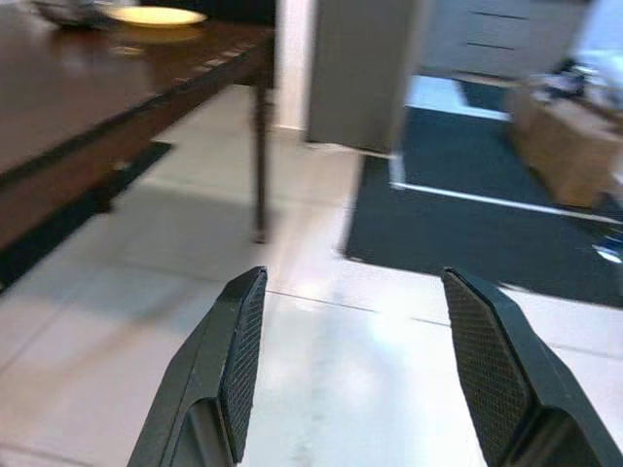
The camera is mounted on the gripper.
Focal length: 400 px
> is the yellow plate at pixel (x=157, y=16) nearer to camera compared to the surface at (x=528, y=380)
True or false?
False.
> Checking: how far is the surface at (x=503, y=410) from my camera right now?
77 mm.
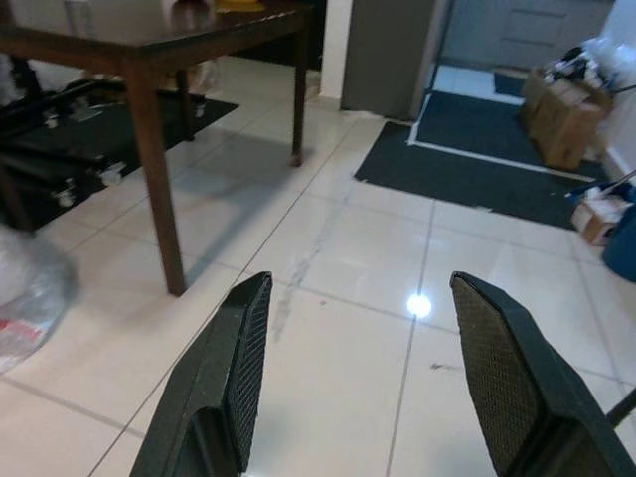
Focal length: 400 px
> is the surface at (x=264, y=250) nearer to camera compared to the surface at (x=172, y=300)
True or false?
False.
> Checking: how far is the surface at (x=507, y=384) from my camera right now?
79 mm.
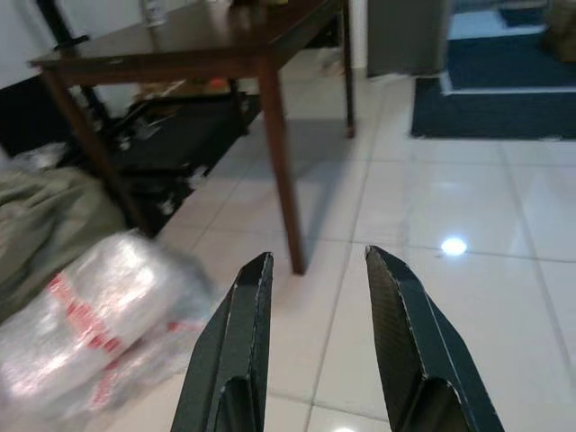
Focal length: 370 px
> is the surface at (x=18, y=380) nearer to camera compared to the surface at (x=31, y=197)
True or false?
True.
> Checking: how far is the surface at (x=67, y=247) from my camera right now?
930 mm.
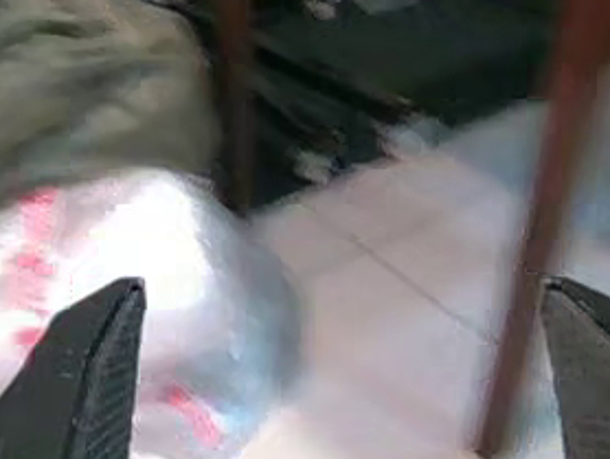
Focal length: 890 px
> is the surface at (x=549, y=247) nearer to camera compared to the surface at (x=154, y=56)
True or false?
True.
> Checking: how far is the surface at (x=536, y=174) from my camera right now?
918 mm.
